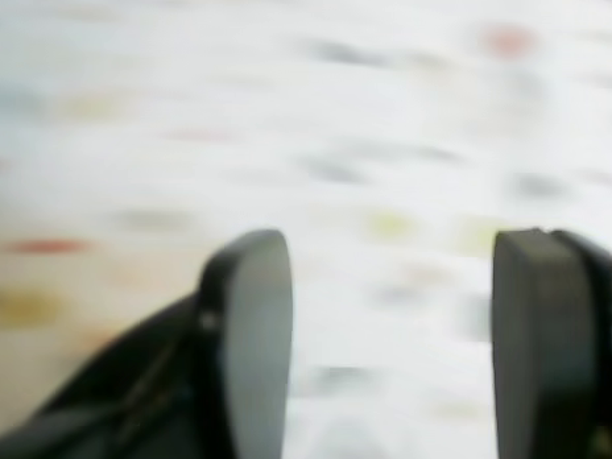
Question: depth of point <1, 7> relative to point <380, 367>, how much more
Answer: ~1.8 inches

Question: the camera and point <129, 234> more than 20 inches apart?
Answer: no

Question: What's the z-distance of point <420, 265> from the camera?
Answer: ~7.7 inches

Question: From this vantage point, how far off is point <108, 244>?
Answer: ~8.0 inches

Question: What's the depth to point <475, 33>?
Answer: ~8.6 inches

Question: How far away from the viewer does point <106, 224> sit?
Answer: ~8.1 inches

